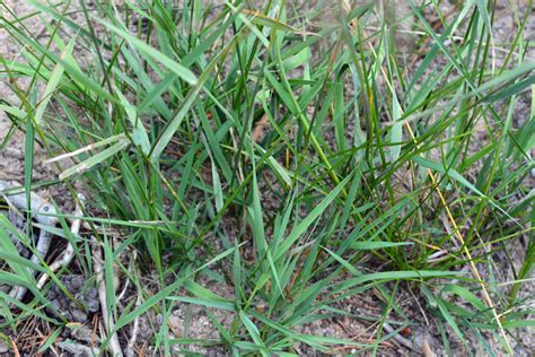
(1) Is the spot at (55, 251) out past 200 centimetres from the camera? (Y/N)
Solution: N
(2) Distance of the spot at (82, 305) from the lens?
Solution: 86.4 centimetres
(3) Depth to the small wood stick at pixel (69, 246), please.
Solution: 88.3 centimetres
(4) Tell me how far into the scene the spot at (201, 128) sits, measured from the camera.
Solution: 88.4 centimetres
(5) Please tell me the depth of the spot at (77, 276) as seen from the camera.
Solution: 87.7 centimetres
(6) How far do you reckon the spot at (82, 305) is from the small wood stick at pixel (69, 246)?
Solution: 5.6 centimetres
